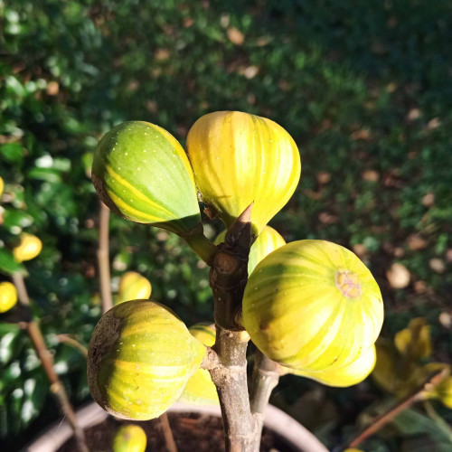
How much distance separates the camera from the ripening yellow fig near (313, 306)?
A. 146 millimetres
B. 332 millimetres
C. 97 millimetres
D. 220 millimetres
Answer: D.
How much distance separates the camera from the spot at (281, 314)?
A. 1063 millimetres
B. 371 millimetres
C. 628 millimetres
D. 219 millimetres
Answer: D.
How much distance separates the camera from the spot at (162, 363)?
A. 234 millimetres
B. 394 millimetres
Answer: A.
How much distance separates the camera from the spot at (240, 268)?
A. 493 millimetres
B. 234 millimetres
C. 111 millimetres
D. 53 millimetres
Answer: B.
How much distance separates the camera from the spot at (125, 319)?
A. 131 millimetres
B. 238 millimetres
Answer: B.
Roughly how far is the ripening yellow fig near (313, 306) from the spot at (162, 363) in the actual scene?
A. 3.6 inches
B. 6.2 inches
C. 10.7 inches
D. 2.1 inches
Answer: D.
